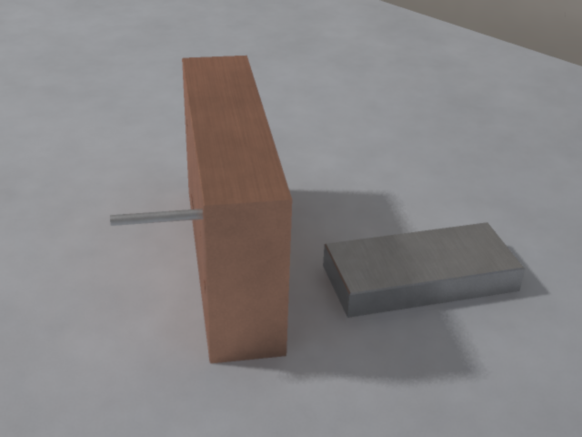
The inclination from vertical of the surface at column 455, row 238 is 90 deg.
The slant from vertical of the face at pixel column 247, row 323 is 0 deg.
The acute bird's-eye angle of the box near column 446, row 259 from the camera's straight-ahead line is 74 deg.
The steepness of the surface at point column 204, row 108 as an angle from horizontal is 0 deg.
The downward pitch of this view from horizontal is 34 deg.
